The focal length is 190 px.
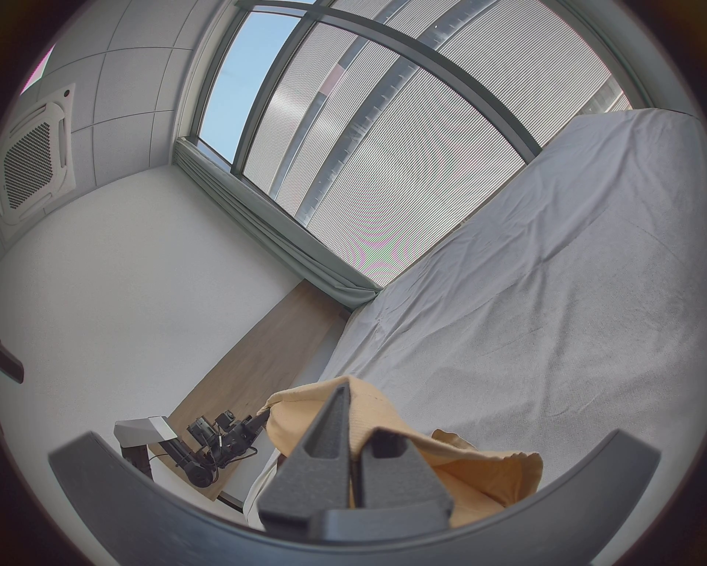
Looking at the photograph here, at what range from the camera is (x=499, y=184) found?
0.847m

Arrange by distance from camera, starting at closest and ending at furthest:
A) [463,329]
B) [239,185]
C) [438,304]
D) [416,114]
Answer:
1. [463,329]
2. [438,304]
3. [416,114]
4. [239,185]

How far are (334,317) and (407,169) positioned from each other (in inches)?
44.36

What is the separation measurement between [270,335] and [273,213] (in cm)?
85.8

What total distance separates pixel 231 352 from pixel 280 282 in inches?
25.66

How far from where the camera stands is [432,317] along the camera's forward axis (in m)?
0.577

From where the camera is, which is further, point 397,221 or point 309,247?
point 309,247

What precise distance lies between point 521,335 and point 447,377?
17.3 cm

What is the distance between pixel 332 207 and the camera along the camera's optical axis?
128.4 cm

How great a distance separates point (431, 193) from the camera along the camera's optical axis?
3.370ft

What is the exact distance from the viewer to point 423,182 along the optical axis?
1014mm

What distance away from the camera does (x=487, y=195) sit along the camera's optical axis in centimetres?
90.7

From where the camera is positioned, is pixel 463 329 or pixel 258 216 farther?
pixel 258 216

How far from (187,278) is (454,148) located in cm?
180.9

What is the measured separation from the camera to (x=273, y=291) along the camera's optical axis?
1.339 meters

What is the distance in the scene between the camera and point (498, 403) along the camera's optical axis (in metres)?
0.220

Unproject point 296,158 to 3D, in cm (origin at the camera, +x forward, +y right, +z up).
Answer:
(119.5, -40.9, 90.0)

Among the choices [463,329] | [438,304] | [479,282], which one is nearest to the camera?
[463,329]

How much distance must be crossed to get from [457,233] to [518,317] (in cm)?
71.6

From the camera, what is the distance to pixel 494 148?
0.767 meters

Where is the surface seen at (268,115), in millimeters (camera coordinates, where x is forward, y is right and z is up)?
(1094, -652, 1292)

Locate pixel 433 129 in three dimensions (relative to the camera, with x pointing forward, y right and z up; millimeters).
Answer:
(844, 457, 866)

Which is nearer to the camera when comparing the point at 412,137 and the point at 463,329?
the point at 463,329
